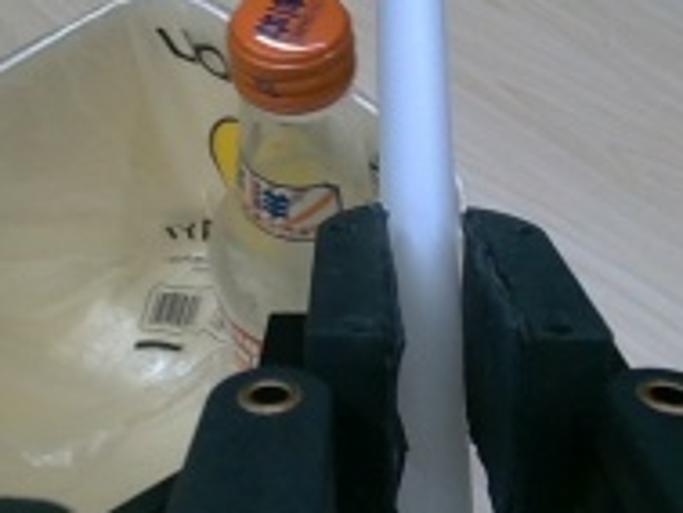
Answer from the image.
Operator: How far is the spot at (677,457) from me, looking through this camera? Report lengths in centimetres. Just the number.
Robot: 6.2
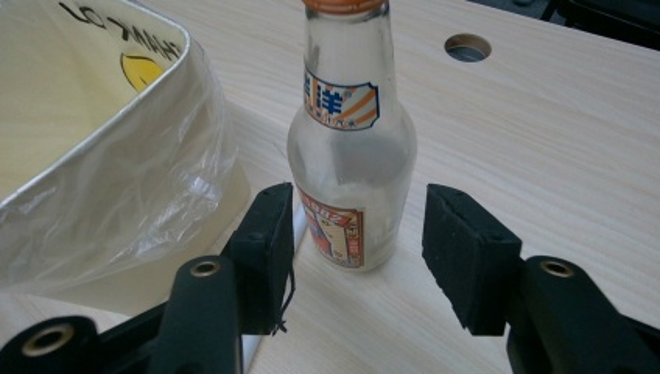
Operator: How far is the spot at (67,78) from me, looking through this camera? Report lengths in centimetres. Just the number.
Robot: 26.0
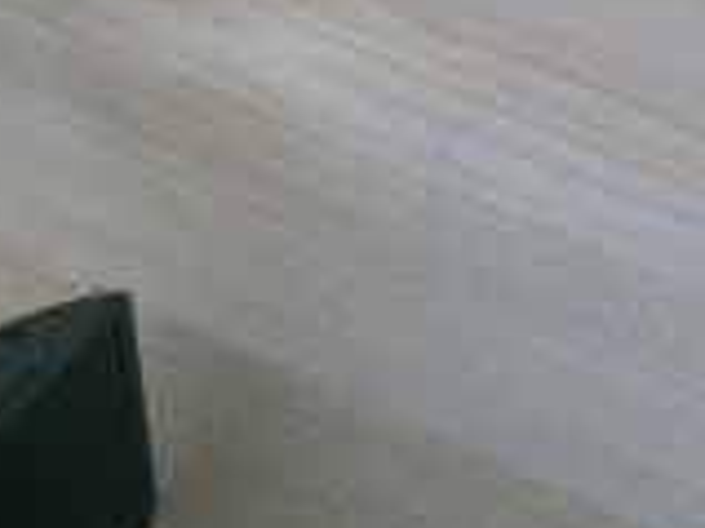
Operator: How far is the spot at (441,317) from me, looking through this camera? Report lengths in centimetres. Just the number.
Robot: 10.6
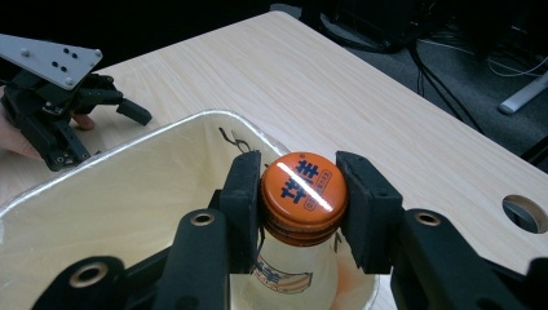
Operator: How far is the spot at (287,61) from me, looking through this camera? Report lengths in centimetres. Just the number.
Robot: 48.7
